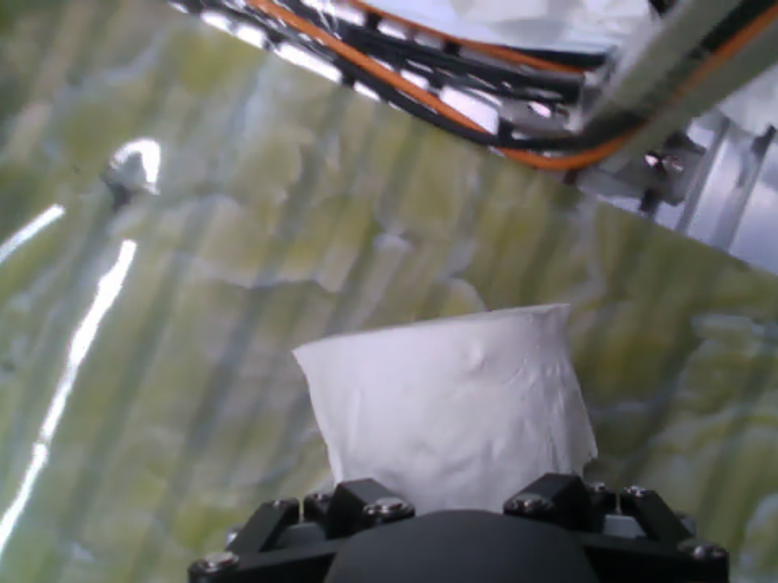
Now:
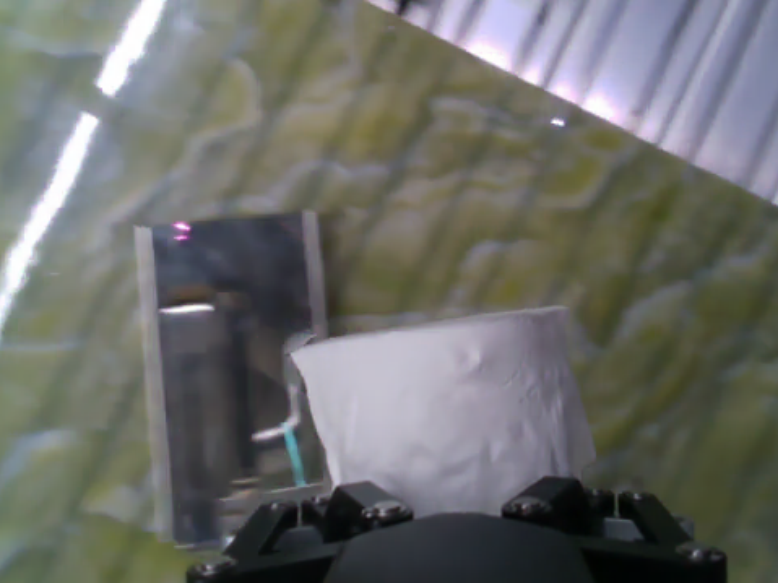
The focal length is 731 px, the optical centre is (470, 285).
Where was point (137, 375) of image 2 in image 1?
out of view
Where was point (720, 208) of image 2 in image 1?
out of view
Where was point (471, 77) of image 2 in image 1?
[746, 288]
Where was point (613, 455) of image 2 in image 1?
out of view
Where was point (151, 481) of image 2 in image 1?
out of view
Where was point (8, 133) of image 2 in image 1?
[198, 385]
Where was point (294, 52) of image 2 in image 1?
[532, 270]
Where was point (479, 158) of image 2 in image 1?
[761, 387]
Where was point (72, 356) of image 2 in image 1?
out of view
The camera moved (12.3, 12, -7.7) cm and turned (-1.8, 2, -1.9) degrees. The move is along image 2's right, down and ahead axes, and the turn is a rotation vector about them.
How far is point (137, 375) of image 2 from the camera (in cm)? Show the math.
Same point in image 1: out of view, so can't triangulate
Estimated depth ≈ 43.0 cm
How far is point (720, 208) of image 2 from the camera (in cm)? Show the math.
Same point in image 1: out of view, so can't triangulate
Estimated depth ≈ 45.4 cm
